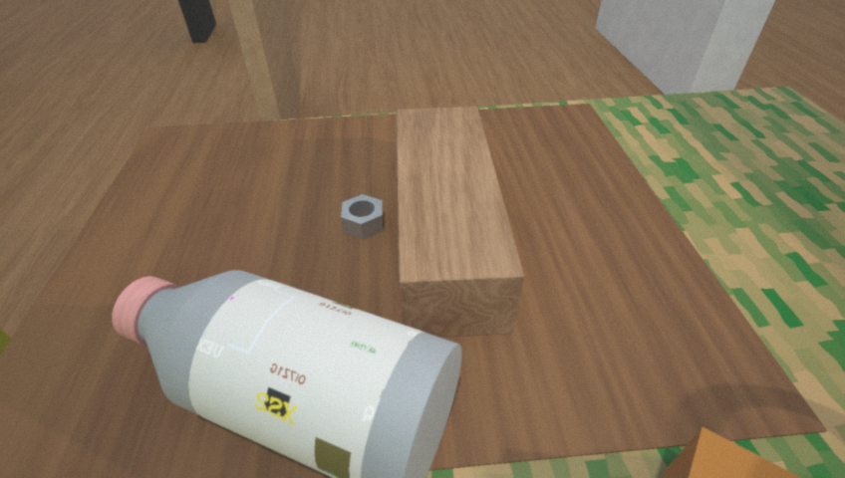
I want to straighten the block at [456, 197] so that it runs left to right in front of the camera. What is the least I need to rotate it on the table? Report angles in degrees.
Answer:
87
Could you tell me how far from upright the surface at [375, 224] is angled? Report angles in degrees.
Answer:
1
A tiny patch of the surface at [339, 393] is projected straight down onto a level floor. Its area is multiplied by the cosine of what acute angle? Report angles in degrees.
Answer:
28
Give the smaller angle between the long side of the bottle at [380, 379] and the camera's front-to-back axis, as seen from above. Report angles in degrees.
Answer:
67
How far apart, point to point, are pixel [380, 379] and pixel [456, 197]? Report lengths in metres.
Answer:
0.126
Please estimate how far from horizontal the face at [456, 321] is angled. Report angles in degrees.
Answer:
90
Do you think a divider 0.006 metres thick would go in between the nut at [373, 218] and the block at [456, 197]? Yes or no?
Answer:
yes
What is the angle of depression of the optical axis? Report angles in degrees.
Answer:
43
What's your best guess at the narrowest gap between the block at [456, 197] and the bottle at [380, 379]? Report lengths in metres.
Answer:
0.018
